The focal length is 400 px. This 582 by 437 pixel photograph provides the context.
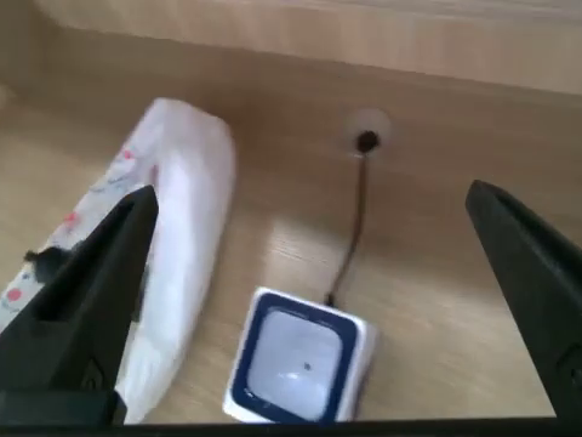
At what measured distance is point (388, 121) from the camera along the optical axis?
41.9cm

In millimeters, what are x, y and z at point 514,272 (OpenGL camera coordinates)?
(56, -13, -100)

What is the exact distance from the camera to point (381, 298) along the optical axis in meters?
0.359

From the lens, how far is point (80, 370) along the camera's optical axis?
72mm

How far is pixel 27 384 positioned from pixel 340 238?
340 mm

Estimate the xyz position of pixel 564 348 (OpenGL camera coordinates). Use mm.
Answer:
(55, -26, -81)

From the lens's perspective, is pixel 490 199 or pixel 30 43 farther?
pixel 30 43

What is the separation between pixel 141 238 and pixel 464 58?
0.368m

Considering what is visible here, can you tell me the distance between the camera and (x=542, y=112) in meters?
0.373

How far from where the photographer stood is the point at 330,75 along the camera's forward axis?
46.4cm

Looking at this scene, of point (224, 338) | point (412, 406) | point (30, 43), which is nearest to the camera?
point (412, 406)

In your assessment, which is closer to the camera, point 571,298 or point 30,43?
point 571,298

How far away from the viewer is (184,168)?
356 millimetres

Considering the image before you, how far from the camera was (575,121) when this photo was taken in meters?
0.362

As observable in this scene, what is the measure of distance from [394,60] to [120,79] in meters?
0.396

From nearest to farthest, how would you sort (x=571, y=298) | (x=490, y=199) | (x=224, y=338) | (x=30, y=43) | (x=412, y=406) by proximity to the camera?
(x=571, y=298) → (x=490, y=199) → (x=412, y=406) → (x=224, y=338) → (x=30, y=43)

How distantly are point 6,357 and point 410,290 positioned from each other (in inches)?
12.97

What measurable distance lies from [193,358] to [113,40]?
507 millimetres

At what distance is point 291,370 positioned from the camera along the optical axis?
0.976ft

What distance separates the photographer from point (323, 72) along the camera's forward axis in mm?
468

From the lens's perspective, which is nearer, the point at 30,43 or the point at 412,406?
the point at 412,406

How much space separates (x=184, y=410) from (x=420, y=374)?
8.59 inches

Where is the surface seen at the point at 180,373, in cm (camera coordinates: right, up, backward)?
(-10.9, -15.2, -38.6)
